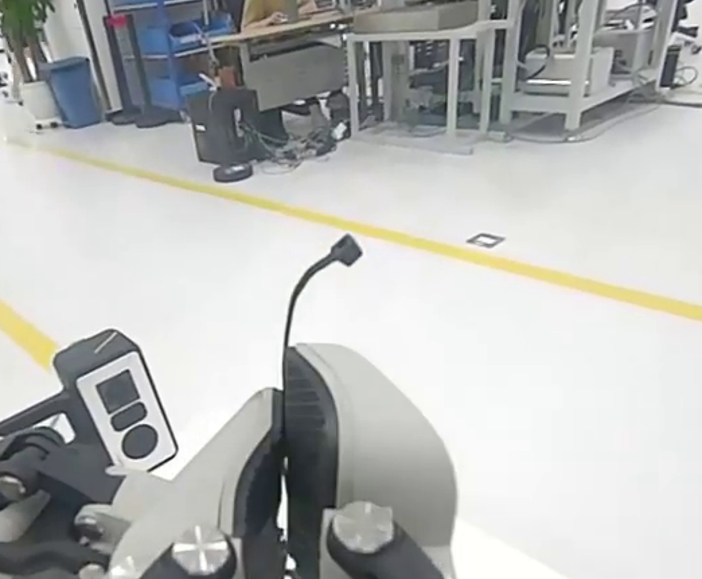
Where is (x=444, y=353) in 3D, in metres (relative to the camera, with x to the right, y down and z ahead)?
(0.281, 0.220, 1.926)

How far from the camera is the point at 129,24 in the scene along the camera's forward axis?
4.807 meters

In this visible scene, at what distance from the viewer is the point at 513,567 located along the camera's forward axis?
439 mm

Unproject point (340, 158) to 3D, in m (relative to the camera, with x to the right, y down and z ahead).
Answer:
(-0.093, -0.768, 3.905)

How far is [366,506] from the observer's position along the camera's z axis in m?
0.086

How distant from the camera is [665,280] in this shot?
2.250 m

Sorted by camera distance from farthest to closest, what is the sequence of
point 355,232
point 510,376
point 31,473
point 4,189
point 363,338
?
point 4,189 > point 355,232 > point 363,338 > point 510,376 > point 31,473

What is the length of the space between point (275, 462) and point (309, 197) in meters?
3.256

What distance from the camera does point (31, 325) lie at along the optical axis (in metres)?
2.256

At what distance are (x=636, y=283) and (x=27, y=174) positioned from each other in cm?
392.3

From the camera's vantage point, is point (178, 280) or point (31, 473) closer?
point (31, 473)

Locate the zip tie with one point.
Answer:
[292, 311]

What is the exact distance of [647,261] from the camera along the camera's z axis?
7.806 feet

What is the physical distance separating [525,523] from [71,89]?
504.1cm

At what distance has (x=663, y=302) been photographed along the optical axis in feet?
6.986

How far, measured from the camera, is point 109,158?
14.205 feet

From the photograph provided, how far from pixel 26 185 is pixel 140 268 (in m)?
1.947

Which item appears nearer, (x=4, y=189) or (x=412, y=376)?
(x=412, y=376)
